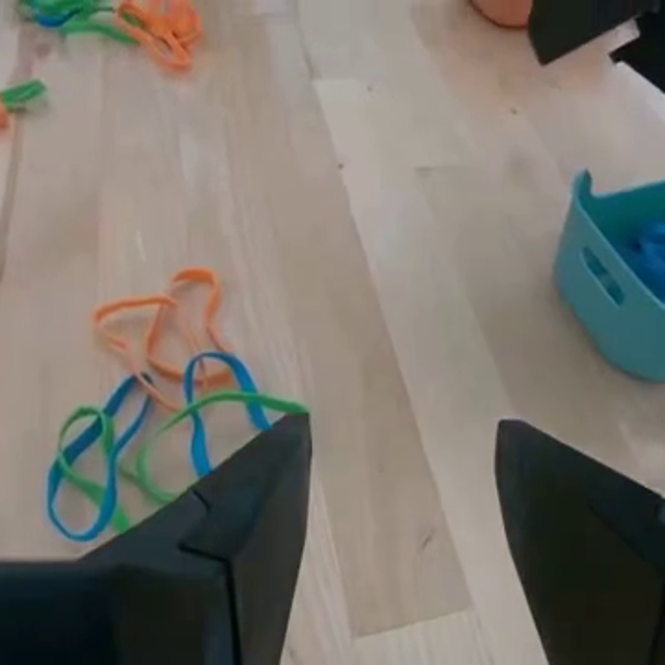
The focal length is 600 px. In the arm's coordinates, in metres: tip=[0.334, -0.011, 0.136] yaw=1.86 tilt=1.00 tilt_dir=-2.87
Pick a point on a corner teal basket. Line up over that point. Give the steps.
Corner teal basket: at (654, 342)
Where the gripper would land: (374, 610)
Error right in the picture: about 0.124 m
Error up in the picture: about 0.103 m
Picture right, in the arm's axes = (cos(yaw), sin(yaw)) = (cos(1.86), sin(1.86)) = (-0.285, 0.958)
Picture up, in the arm's axes = (-sin(yaw), cos(yaw)) = (-0.958, -0.285)
Move = error right * picture right + error up * picture up = 0.124 * (-0.285, 0.958) + 0.103 * (-0.958, -0.285) = (-0.134, 0.089) m
New position = tip + move = (0.334, -0.011) + (-0.134, 0.089) = (0.200, 0.078) m
Distance to move = sqrt((-0.134)^2 + 0.089^2) = 0.161 m
Lined up already (within 0.02 m)? 0.161 >= 0.02, so no
